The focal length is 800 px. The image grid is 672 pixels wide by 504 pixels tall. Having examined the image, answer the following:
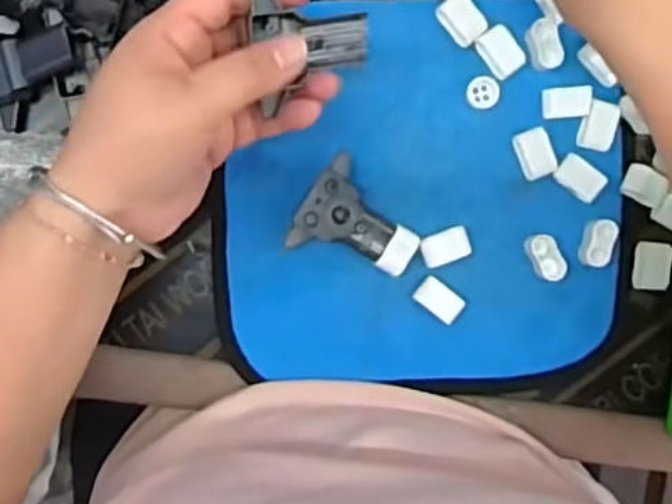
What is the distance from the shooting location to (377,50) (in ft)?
1.416

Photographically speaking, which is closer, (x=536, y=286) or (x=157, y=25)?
(x=157, y=25)

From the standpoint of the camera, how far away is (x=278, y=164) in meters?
0.440

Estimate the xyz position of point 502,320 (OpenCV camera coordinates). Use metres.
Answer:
(0.091, 0.038, 0.441)

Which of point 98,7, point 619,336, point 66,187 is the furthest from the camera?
point 619,336

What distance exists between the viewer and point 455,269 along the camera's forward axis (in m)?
0.439

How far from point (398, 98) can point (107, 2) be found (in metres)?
0.159

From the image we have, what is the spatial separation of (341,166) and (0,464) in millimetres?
217

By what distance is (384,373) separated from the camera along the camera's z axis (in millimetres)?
439

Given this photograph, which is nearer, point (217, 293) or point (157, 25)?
point (157, 25)

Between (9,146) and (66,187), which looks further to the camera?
(9,146)

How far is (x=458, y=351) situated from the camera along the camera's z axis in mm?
439

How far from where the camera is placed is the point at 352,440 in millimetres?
383

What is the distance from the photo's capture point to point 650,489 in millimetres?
893

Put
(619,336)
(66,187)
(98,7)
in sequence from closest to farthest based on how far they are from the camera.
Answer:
(66,187) → (98,7) → (619,336)

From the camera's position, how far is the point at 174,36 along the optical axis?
0.331m

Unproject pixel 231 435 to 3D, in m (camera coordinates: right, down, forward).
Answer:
(-0.052, 0.091, 0.395)

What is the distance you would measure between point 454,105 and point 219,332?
17.7 centimetres

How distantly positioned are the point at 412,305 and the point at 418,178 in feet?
0.227

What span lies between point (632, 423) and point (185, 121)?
11.85 inches

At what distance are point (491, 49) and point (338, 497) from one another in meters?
0.249

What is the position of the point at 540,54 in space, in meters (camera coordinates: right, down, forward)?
(0.108, -0.104, 0.432)

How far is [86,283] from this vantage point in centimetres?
32.3
